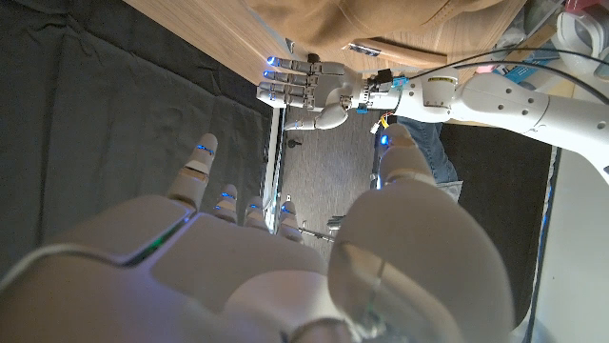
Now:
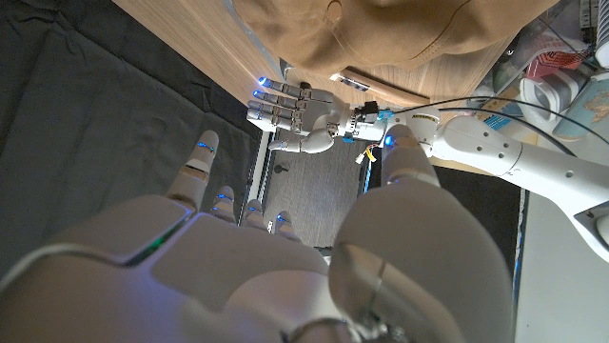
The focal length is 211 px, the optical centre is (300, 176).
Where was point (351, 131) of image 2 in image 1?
[365, 102]
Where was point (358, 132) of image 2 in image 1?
[372, 103]
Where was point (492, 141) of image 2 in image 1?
[515, 97]
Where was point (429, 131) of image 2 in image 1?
[446, 93]
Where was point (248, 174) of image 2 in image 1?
[264, 152]
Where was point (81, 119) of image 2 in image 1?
[106, 118]
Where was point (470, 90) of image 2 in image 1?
[493, 41]
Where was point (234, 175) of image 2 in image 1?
[250, 155]
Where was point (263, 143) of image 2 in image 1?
[274, 119]
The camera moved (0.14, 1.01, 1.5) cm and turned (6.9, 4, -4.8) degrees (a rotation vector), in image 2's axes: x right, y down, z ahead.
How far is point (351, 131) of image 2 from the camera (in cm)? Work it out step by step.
In image 1: (365, 102)
Lens distortion: small
With the camera's turn undone = (365, 102) rotated by (-6.9, -4, 4.8) degrees = (352, 135)
Parallax in y = 135 - 131 = 4 px, too small to triangulate
Estimated depth ≈ 44.2 cm
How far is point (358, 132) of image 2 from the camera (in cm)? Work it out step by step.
In image 1: (372, 103)
Lens distortion: small
With the camera's turn undone = (372, 103) rotated by (-6.9, -4, 4.8) degrees = (358, 137)
Parallax in y = 137 - 132 = 5 px, too small to triangulate
Estimated depth ≈ 44.1 cm
